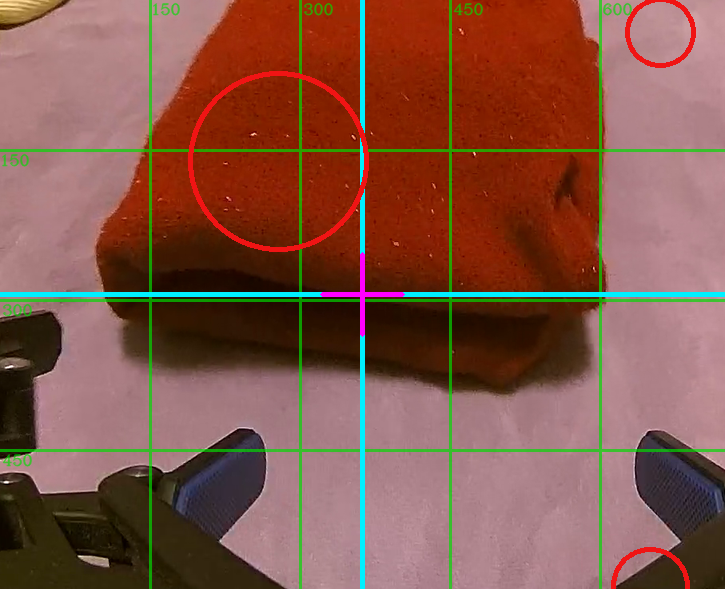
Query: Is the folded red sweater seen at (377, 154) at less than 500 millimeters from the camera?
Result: yes
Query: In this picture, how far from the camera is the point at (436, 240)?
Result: 234 millimeters
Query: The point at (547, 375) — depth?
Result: 252 millimeters
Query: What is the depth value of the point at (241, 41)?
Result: 295 millimeters
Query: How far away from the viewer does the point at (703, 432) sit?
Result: 222 millimeters
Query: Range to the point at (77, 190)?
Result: 377 millimeters
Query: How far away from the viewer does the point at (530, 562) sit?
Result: 203 millimeters
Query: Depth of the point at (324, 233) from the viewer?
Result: 233 millimeters
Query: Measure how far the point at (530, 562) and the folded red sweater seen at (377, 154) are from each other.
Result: 177 millimeters
